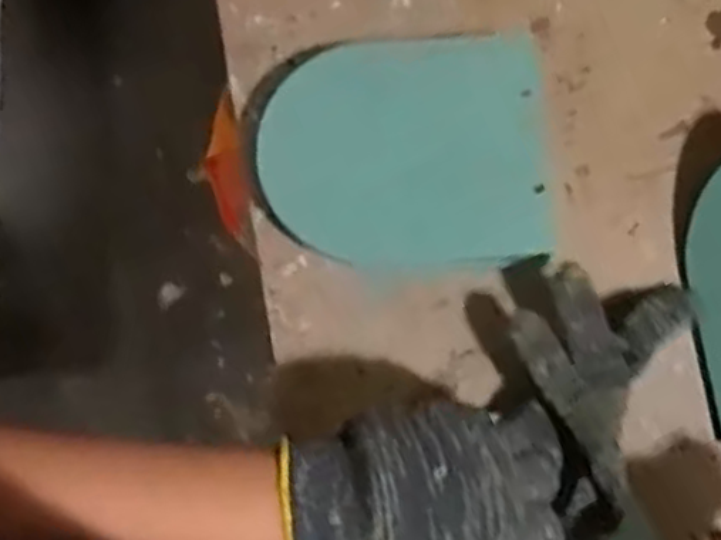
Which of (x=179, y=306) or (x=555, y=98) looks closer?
(x=555, y=98)

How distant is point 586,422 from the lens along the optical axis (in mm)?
523

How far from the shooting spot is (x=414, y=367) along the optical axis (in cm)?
59.0

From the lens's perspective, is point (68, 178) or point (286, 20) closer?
point (286, 20)

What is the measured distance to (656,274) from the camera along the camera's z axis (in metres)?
0.596

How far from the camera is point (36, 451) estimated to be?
440 millimetres

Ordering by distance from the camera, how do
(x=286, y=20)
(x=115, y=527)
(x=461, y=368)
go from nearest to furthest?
(x=115, y=527)
(x=461, y=368)
(x=286, y=20)

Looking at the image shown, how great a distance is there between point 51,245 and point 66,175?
0.115 metres

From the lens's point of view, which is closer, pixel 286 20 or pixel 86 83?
pixel 286 20

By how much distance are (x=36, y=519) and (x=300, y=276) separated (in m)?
0.227

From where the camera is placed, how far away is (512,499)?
462mm

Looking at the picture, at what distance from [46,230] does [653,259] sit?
1.110 m

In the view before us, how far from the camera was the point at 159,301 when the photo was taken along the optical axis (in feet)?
4.872

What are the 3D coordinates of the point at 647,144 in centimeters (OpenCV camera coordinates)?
(18.9, -8.3, 62.4)

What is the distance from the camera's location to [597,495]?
20.41 inches

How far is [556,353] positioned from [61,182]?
1.146 m

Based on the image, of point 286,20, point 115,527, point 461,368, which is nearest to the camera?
point 115,527

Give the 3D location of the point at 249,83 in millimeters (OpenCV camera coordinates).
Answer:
(-74, -125, 648)

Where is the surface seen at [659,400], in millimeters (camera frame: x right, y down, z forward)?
(180, 78, 570)

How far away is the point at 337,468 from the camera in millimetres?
464

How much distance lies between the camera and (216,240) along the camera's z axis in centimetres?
153.4

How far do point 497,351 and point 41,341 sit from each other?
3.356 ft

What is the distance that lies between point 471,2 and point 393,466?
345 mm
